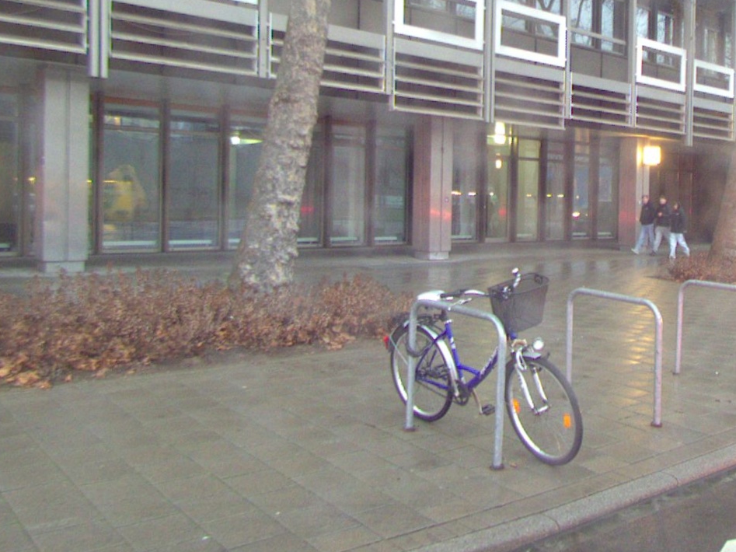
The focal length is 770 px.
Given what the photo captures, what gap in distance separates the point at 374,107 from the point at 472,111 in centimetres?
249

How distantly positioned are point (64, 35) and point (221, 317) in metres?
6.48

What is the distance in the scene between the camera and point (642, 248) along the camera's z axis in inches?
830

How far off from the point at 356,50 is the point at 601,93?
22.4 ft

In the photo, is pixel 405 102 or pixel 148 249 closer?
pixel 405 102

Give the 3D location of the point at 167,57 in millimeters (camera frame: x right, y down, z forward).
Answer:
(-2931, -3150, 11893)

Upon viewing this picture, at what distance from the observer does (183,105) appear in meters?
16.5

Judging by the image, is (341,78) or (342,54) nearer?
(341,78)

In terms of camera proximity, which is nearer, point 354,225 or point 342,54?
point 342,54

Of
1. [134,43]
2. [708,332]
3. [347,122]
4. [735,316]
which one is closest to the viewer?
[708,332]

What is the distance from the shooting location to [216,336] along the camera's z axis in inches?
292

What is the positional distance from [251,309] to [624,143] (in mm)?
16195

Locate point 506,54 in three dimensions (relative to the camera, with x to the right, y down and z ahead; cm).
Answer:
(314, -486, 1710)

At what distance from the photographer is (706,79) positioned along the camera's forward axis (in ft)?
71.5

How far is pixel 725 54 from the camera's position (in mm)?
22441

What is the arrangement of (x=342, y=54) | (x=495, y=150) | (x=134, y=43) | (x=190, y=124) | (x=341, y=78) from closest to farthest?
(x=134, y=43)
(x=341, y=78)
(x=342, y=54)
(x=190, y=124)
(x=495, y=150)

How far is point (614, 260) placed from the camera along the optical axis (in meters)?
17.5

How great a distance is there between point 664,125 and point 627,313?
1089 cm

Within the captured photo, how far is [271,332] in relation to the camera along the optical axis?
23.9 feet

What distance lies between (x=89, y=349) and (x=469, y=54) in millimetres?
10479

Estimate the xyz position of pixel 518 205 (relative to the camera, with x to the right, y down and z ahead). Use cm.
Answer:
(468, -208, 2346)

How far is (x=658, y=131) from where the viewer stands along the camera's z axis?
67.6 ft

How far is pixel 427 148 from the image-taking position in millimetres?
16870
